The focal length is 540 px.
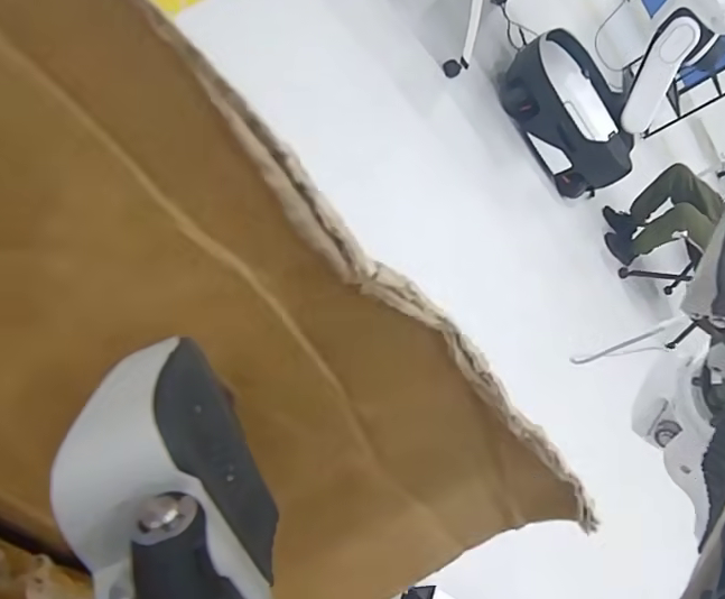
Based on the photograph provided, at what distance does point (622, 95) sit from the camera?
2.37 meters

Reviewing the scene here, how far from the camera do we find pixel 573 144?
2.27m

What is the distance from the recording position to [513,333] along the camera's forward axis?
181.3 centimetres

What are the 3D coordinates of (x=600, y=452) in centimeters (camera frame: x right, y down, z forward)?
(90.5, 58.5, 190.0)

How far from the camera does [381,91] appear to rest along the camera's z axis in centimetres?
181.3

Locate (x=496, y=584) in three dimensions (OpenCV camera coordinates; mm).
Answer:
(346, 758, 1320)

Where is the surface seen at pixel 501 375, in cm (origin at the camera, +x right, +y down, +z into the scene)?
(44.6, 24.1, 168.1)

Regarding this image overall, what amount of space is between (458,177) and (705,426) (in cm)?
173.8

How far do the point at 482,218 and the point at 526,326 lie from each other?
430 millimetres

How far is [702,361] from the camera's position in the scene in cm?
26.7

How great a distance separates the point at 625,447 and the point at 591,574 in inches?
25.94

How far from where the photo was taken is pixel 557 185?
2.46 meters

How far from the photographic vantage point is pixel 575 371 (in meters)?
2.01

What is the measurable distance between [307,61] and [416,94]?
0.46 meters

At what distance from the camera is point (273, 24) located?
1.60 meters

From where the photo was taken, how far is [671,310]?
308.6 cm
